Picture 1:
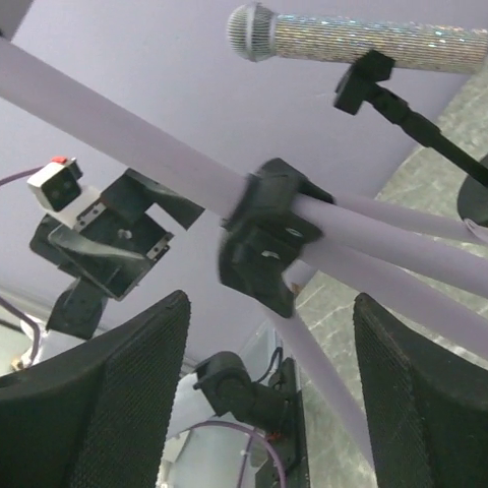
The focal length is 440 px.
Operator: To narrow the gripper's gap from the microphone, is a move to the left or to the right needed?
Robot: Right
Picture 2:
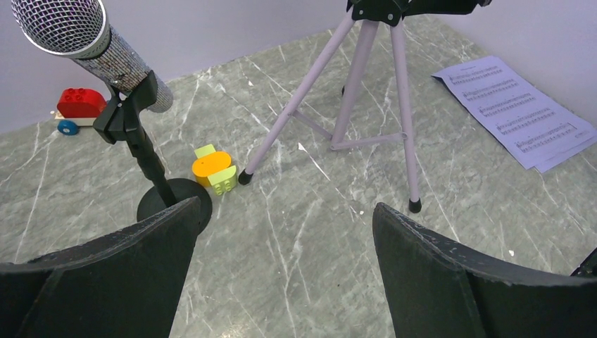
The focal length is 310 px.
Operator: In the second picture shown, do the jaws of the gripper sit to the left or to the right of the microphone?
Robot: Right
